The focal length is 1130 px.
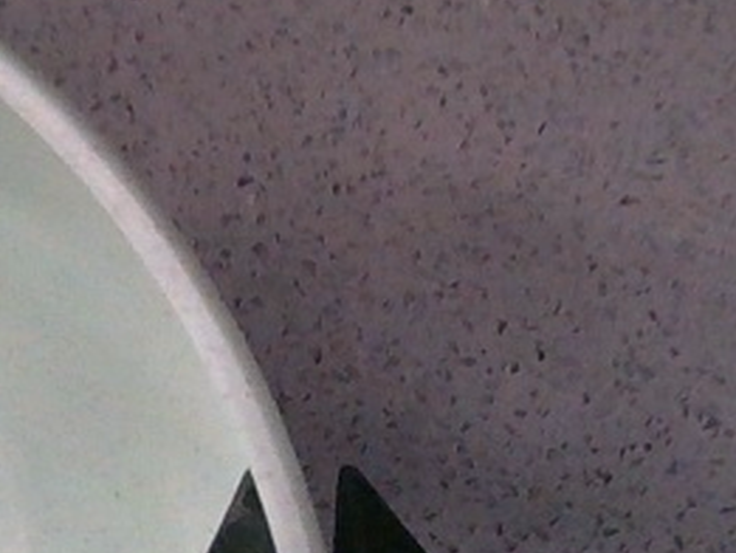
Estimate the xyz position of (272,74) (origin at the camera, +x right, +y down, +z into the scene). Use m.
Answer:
(-0.022, -0.045, 0.250)

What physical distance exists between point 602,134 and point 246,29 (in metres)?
0.082

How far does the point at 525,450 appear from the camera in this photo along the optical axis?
0.220m

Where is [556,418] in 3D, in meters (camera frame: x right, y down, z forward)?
(0.035, 0.027, 0.224)

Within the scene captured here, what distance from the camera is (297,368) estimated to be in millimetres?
218

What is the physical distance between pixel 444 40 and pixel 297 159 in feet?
0.159

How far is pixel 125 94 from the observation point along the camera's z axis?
24.1 centimetres

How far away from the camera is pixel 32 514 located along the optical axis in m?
0.129

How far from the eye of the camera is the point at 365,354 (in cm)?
22.3

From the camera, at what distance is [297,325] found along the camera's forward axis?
22.2 cm

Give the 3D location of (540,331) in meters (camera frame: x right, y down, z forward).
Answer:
(0.033, 0.011, 0.232)

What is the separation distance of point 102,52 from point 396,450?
0.358 ft

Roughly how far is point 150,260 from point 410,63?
7.31 inches

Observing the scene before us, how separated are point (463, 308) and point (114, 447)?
0.397 ft

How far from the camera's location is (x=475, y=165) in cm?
24.8

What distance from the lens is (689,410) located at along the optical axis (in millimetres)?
230

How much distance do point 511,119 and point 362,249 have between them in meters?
0.049

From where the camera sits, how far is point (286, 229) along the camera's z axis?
0.232 m
